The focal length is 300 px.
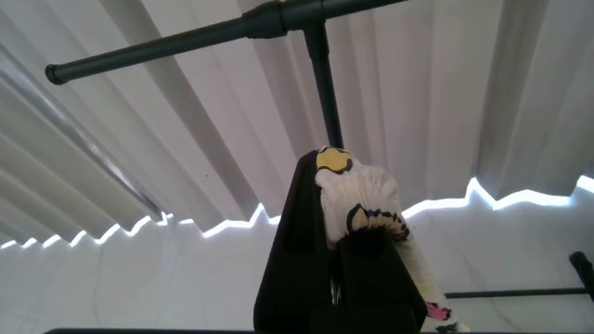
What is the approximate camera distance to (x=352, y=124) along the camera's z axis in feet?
3.427

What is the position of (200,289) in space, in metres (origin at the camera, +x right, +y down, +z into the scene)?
(-0.428, 0.546, 1.356)

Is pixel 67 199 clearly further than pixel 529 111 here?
Yes

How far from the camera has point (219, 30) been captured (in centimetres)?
31.8

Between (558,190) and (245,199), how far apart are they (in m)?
1.282

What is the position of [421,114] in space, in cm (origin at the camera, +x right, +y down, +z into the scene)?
(41.7, -17.6, 99.1)

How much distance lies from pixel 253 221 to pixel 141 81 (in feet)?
2.729

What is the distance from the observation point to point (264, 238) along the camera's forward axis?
4.686 feet

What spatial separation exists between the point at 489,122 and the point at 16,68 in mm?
1491

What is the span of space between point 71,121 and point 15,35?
295mm

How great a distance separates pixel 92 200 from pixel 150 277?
0.484 m

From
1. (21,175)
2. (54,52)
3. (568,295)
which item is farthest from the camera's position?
(21,175)

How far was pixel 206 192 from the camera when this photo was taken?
1.282 metres

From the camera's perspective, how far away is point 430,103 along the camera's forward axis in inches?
37.71

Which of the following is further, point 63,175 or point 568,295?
point 63,175

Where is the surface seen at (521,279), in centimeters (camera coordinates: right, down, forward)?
(81.4, 40.2, 107.6)

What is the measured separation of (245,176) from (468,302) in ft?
3.110

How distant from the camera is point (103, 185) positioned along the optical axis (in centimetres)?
139.7

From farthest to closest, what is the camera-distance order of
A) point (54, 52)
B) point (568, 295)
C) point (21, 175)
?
point (21, 175)
point (568, 295)
point (54, 52)

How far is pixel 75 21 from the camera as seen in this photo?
0.759 m

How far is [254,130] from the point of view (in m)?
1.016

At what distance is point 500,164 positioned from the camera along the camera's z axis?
112.0 centimetres
